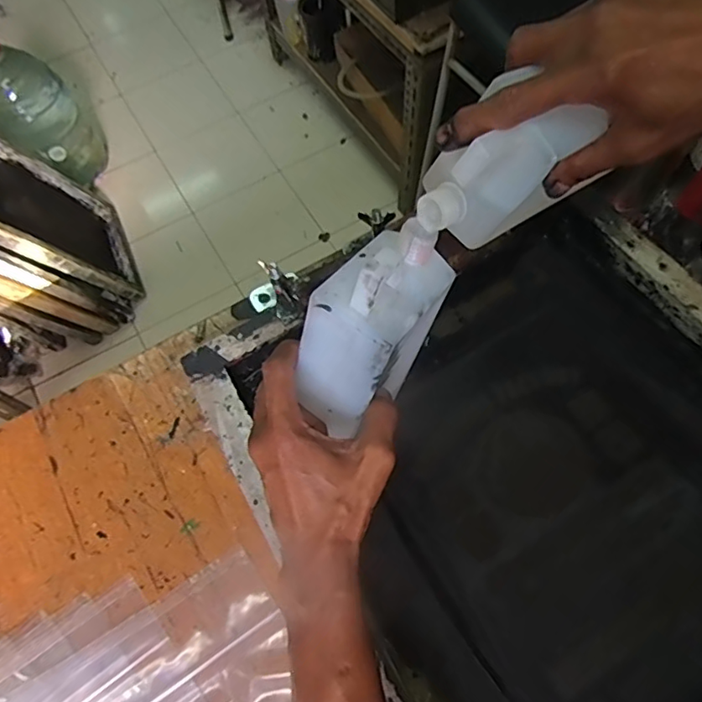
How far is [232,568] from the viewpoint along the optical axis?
49.4 centimetres

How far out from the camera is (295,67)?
1768 millimetres

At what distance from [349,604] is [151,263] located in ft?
4.67

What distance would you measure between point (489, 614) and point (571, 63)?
390mm

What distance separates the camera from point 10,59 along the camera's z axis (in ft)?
4.65

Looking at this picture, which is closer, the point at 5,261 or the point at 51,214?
the point at 5,261

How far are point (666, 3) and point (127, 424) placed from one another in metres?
0.54

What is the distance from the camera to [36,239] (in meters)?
1.26

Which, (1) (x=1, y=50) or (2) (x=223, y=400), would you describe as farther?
(1) (x=1, y=50)

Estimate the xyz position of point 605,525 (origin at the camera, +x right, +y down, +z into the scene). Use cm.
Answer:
(22.8, 15.6, 46.8)

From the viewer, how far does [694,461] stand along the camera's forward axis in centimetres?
47.4

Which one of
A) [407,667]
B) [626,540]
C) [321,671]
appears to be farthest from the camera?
[626,540]

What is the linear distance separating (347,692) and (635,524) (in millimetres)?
315

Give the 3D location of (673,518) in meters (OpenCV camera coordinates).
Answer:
(0.286, 0.148, 0.459)

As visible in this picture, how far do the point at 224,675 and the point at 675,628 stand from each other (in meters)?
0.38

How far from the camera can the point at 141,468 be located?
21.33 inches

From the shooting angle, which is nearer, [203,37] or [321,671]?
[321,671]

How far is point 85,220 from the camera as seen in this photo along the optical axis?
61.12 inches

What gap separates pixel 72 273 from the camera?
1.34 meters

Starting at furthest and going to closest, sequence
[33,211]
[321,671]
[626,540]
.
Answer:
1. [33,211]
2. [626,540]
3. [321,671]

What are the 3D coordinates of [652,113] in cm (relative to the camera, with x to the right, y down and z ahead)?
(14.9, -11.6, 26.9)

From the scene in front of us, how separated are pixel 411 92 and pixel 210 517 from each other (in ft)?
3.46

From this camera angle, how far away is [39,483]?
21.37 inches
